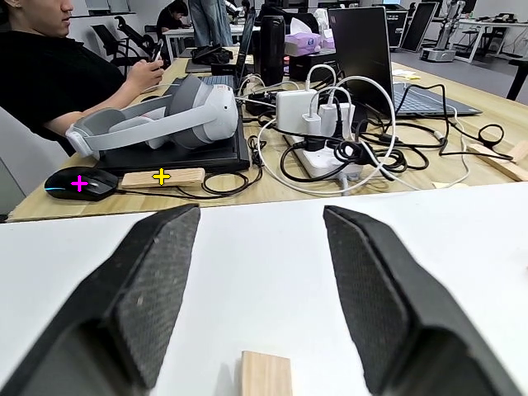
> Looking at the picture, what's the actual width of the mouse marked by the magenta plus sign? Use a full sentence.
The true width of the mouse marked by the magenta plus sign is 0.051 m.
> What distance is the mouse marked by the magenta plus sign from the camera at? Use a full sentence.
The distance between the lens and the mouse marked by the magenta plus sign is 0.348 m.
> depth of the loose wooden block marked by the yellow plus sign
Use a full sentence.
The estimated depth of the loose wooden block marked by the yellow plus sign from the camera is 0.368 m.
